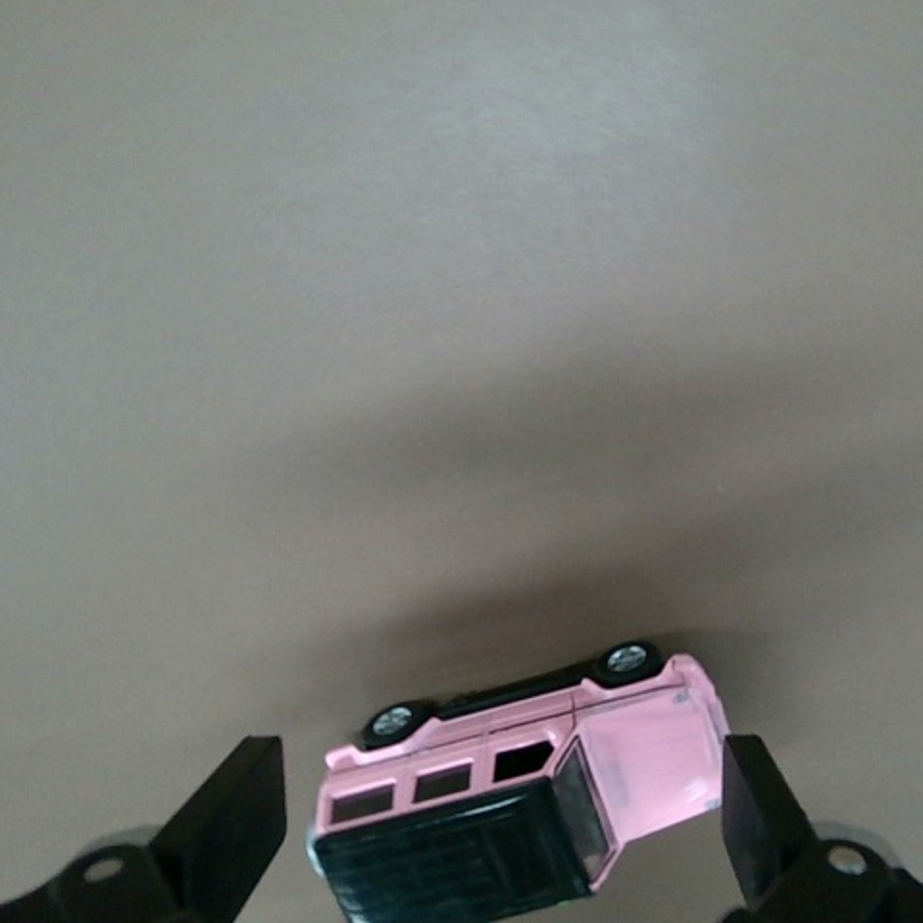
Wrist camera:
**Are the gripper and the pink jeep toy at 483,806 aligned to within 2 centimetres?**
No

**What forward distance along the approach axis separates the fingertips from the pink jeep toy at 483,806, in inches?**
1.4

